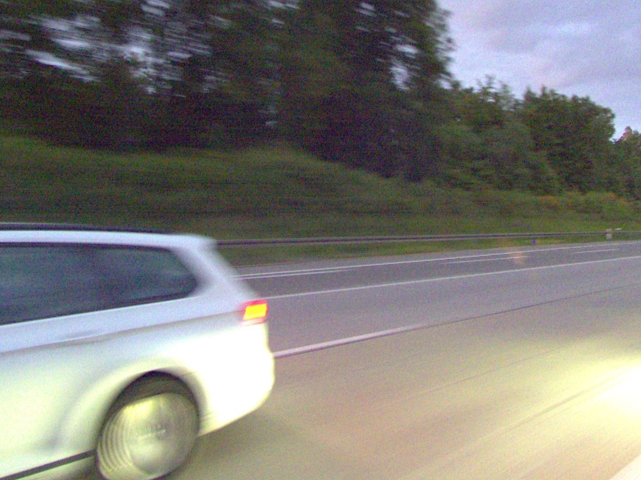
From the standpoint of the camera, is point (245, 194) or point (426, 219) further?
point (426, 219)

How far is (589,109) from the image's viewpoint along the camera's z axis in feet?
264

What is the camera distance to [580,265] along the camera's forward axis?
1974cm

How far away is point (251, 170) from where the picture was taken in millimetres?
27050

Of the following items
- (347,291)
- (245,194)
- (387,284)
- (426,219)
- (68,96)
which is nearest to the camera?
(347,291)

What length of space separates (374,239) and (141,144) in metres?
19.4

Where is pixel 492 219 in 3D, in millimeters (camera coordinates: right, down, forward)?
(14247, -1680, 46477)

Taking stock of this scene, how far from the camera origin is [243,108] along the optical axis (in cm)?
3445

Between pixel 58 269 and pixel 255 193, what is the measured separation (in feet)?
79.3

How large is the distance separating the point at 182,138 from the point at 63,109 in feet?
25.9

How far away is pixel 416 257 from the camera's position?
2389cm

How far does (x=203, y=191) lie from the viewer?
2498 centimetres

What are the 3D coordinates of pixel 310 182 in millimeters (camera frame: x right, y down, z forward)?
(-583, -3101, 30719)

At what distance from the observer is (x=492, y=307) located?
9.80 m

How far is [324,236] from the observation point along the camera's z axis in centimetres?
2774

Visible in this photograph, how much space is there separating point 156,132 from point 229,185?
13.9m

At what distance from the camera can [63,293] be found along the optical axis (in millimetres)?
4097

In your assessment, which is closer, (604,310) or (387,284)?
(604,310)

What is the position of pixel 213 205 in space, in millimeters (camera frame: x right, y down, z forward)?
(-4848, -1505, 24707)

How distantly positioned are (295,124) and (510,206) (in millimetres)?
20505

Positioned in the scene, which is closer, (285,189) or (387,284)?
(387,284)

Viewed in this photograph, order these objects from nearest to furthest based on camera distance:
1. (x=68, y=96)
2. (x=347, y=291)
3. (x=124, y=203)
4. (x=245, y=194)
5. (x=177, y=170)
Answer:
(x=347, y=291) → (x=124, y=203) → (x=177, y=170) → (x=245, y=194) → (x=68, y=96)

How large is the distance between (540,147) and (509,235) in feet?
151
